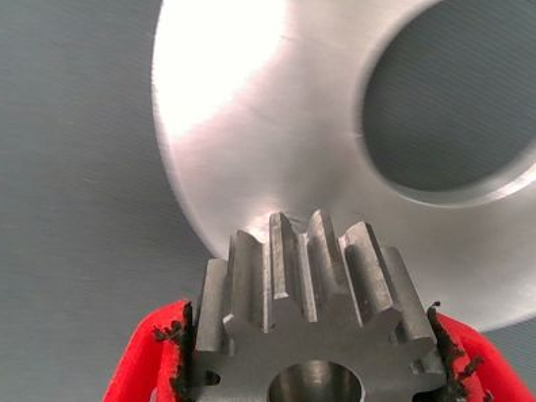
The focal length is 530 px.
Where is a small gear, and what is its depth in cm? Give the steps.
Pixel: (317, 355)
Opposite edges: (195, 343), (435, 343)
Span in the image = 435 − 195 = 240 px
True span ≈ 3.7 cm
Depth = focal length × true span / span in the image = 530 × 3.7 / 240 = 8.2 cm
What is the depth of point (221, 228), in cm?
13.2
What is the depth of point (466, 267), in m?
0.142
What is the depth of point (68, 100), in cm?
12.1
